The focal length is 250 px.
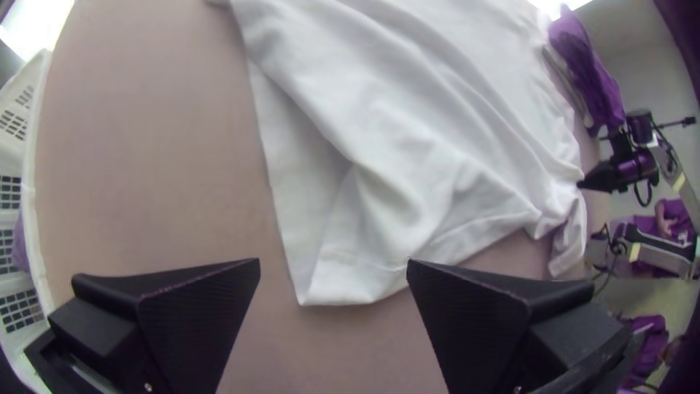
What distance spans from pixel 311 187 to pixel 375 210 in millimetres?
54

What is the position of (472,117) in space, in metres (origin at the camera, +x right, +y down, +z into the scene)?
(0.164, -0.098, 0.250)

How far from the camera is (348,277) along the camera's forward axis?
7.97 inches

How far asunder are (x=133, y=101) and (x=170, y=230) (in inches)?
5.10

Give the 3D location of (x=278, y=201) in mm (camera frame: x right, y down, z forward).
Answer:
(-43, -1, 195)

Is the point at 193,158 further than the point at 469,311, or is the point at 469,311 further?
the point at 193,158

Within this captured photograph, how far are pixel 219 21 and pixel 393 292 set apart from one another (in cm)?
30.8

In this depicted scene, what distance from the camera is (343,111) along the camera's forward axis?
203 mm

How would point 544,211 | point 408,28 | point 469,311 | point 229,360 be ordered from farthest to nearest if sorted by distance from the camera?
point 544,211 → point 408,28 → point 229,360 → point 469,311

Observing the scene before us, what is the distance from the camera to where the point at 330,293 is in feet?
0.63

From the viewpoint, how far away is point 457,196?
21.4cm

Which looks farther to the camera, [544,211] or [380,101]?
[544,211]

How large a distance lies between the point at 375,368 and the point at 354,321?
0.211ft

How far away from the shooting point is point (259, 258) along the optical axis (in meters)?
0.19

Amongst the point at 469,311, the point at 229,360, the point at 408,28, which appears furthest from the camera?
the point at 408,28

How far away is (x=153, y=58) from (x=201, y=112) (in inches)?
3.74

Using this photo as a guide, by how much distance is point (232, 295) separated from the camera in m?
0.08

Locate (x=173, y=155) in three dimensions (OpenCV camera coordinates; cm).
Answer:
(-13.2, -3.9, 17.7)

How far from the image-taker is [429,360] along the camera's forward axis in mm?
222

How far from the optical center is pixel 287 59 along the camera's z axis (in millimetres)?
193

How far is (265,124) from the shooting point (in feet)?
0.64

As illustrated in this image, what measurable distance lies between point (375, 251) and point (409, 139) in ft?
0.35
